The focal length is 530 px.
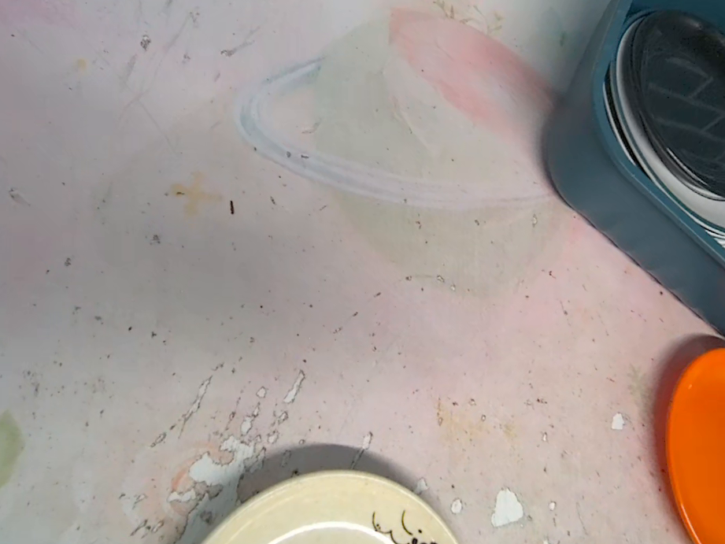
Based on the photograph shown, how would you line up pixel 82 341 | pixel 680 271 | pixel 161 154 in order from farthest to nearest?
pixel 680 271 > pixel 161 154 > pixel 82 341

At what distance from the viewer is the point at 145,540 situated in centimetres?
23.5

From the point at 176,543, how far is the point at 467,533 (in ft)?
0.469

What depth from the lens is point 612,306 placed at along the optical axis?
1.169 feet

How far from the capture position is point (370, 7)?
36.0cm

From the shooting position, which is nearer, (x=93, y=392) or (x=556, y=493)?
(x=93, y=392)

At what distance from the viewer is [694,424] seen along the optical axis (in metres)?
0.340

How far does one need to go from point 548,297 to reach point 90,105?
0.280 m

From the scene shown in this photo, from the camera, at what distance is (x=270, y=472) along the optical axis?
25.8cm

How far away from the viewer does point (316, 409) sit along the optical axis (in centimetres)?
27.3

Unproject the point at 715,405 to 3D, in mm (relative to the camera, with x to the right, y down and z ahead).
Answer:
(252, 89, 350)

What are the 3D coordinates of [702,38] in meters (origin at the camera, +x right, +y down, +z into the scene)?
(0.269, -0.171, 0.389)

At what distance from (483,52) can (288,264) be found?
21.8 centimetres

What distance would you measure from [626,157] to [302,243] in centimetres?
19.2

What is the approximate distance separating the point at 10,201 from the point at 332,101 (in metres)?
0.169

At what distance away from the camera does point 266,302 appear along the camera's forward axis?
0.919ft

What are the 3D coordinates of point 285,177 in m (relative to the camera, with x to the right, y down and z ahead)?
(-0.041, -0.049, 0.304)

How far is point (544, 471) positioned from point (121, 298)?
243mm

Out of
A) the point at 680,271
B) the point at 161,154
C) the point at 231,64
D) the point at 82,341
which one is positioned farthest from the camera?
the point at 680,271

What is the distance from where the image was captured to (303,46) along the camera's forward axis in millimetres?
333

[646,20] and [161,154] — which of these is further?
[646,20]

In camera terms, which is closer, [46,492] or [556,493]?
[46,492]

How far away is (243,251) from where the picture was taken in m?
0.284
